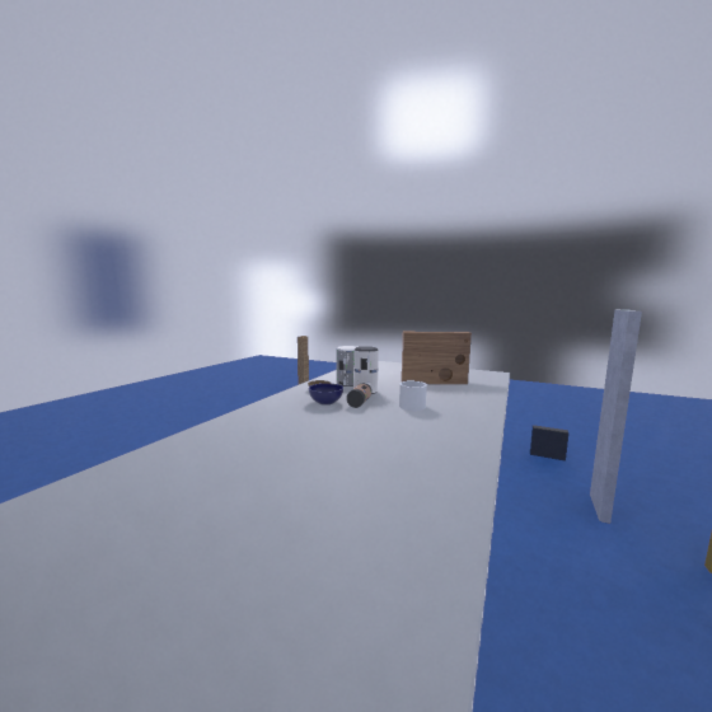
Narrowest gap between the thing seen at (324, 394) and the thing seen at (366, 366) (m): 0.068 m
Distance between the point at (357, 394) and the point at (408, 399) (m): 0.118 m
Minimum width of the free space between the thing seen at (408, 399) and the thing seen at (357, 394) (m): 0.074 m
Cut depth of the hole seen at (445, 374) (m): 0.018 m
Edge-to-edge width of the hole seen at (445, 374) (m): 0.042 m
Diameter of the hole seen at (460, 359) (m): 0.031 m
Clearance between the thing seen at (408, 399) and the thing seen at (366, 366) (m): 0.101 m
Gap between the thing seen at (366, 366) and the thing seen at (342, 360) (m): 0.029 m
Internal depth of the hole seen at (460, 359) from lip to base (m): 0.019 m
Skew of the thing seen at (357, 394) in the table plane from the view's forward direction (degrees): 18°
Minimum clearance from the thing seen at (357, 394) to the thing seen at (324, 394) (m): 0.015 m
